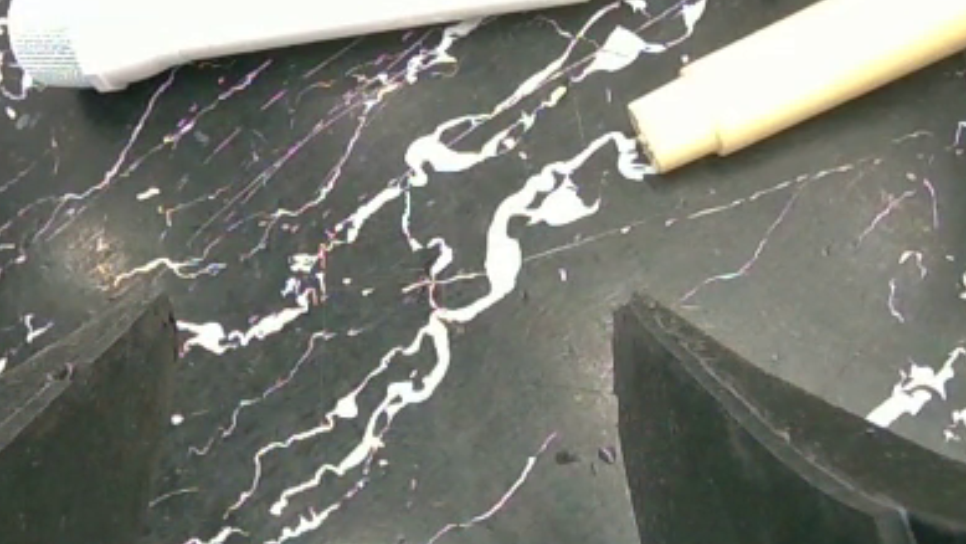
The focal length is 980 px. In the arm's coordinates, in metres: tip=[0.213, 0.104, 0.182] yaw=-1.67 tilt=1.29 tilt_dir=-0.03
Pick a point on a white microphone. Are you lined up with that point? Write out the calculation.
White microphone: pixel (103, 23)
Spot straight below the gripper: (508, 474)
Offset right in the picture ~ -0.135 m
Offset up in the picture ~ 0.153 m
Picture right, in the arm's axes = (cos(yaw), sin(yaw)) = (cos(-1.67), sin(-1.67)) = (-0.099, -0.995)
Picture up, in the arm's axes = (-sin(yaw), cos(yaw)) = (0.995, -0.099)
Move = offset right * picture right + offset up * picture up = -0.135 * (-0.099, -0.995) + 0.153 * (0.995, -0.099) = (0.166, 0.119) m
Target = tip + move = (0.213, 0.104) + (0.166, 0.119) = (0.379, 0.223) m
Length of the move = sqrt(0.166**2 + 0.119**2) = 0.204 m
Lined up (within 0.02 m)? 0.204 >= 0.02, so no
